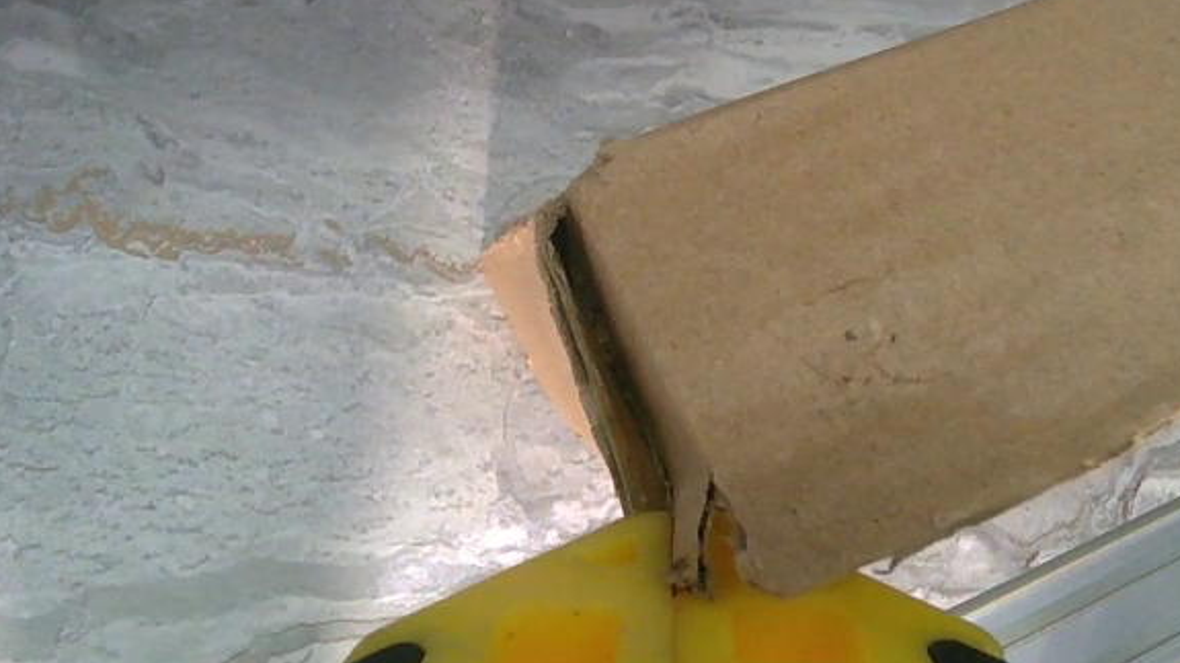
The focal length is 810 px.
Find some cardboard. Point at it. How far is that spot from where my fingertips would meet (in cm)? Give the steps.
Where the fingertips would meet: at (669, 558), depth ≈ 9.3 cm
Cardboard: at (846, 310), depth ≈ 8.4 cm
Forward = object depth - fingertip depth = 8.4 - 9.3 = -0.9 cm
Right of the fingertips ≈ 1.8 cm
Down from the fingertips ≈ -2.9 cm
Straight-line distance = √(forward² + right² + down²) = √((-0.9)² + 1.8² + (-2.9)²) = 3.5 cm
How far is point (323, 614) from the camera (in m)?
0.231
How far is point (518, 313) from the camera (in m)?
0.231
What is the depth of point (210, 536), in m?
0.222
